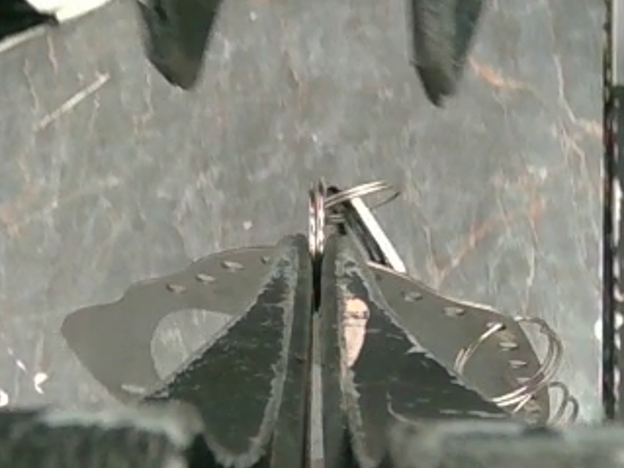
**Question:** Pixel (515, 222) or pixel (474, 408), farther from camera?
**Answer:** Pixel (515, 222).

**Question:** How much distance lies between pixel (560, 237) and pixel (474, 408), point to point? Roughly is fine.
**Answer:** Approx. 457mm.

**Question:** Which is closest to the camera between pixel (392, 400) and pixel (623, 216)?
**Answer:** Pixel (392, 400).

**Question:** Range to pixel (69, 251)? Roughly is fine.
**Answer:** Approx. 573mm.

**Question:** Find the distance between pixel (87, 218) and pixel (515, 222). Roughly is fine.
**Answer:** Approx. 287mm.

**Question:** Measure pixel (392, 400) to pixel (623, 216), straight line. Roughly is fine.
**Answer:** Approx. 471mm.

